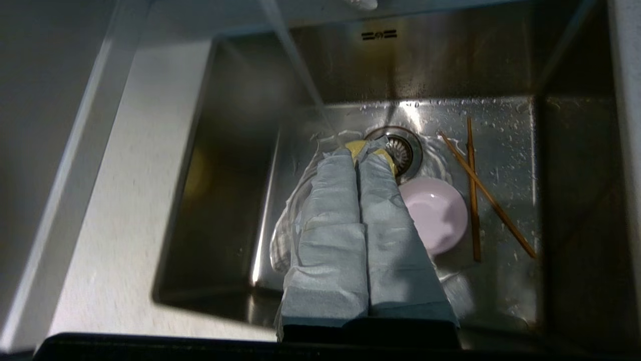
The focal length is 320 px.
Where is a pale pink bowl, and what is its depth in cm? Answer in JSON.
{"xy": [432, 198], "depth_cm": 53.3}
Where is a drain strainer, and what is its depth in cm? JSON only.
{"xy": [403, 148], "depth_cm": 57.5}
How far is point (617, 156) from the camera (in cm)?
30.7
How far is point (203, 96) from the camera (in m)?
0.486
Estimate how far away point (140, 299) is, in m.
0.405
